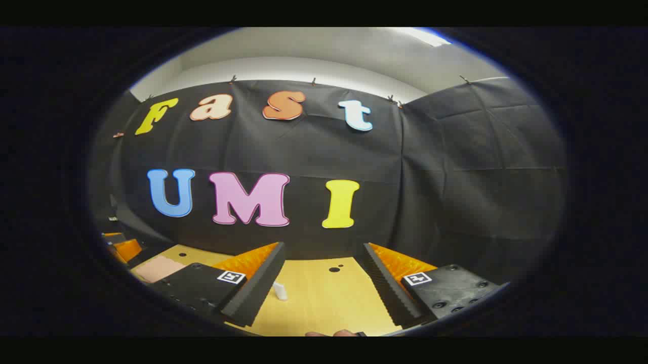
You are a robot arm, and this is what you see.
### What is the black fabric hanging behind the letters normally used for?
Serving as a backdrop

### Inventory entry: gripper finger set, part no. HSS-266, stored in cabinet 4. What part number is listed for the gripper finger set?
The part number listed is HSS-266.

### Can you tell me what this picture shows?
A fisheye view shows an open two-fingered gripper over a light wooden table, facing a black cloth with colourful letters spelling "Fast UMI".

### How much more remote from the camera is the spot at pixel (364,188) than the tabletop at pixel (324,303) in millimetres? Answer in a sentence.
The difference in camera distance, the spot at pixel (364,188) minus the tabletop at pixel (324,303), is 302 millimetres.

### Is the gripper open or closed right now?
The gripper is open, with a clear gap between its two fingers.

